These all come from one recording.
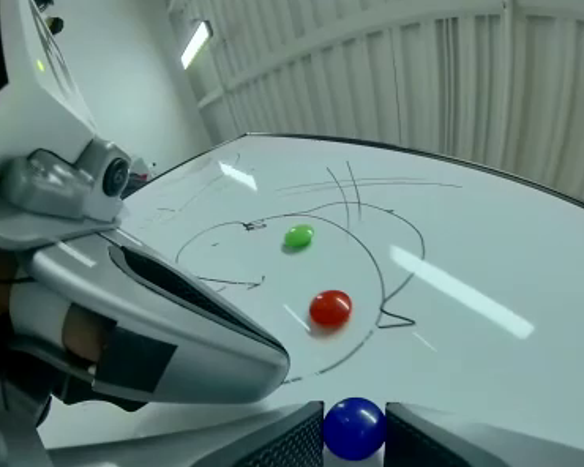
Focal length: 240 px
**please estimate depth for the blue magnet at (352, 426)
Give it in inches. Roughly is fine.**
3 inches

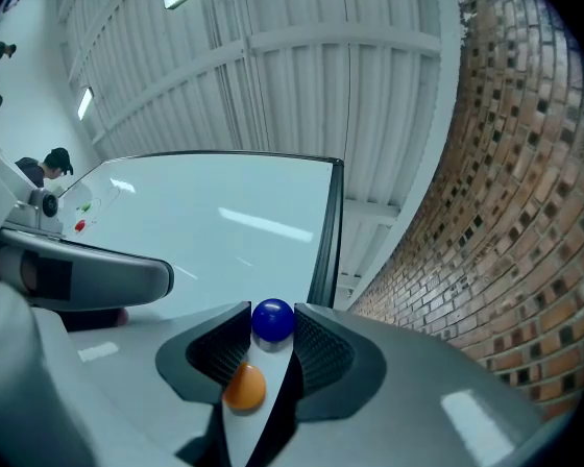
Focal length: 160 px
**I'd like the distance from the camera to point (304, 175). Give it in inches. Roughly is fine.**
10 inches

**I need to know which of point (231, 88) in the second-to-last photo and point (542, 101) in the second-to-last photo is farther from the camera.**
Point (231, 88) in the second-to-last photo

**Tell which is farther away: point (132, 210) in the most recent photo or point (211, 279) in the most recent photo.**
Point (132, 210) in the most recent photo

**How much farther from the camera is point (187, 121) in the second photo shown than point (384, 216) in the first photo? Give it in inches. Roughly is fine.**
43 inches

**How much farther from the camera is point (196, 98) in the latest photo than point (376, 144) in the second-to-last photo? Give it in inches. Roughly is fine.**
27 inches

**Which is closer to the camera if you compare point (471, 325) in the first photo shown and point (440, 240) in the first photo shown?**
Point (471, 325) in the first photo shown

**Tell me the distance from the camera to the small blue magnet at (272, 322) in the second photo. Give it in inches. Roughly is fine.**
4 inches

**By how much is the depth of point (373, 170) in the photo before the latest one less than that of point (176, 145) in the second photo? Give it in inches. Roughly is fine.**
49 inches

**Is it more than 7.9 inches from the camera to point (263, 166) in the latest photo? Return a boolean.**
True

